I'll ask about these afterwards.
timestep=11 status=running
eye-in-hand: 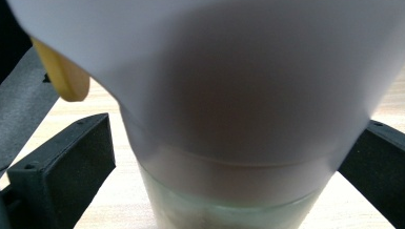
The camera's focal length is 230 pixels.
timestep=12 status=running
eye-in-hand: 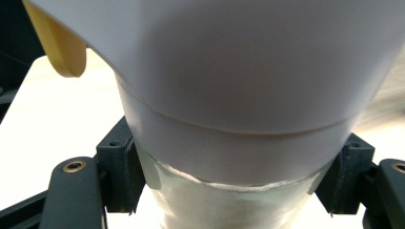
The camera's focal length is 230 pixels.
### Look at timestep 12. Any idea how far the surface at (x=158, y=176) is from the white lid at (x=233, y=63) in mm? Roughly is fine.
~47 millimetres

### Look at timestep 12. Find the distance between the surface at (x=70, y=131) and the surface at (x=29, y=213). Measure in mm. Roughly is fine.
~286 millimetres

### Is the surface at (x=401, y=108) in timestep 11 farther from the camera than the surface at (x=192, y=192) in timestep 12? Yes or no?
yes

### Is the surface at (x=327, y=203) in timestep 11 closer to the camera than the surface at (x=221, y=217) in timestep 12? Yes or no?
no

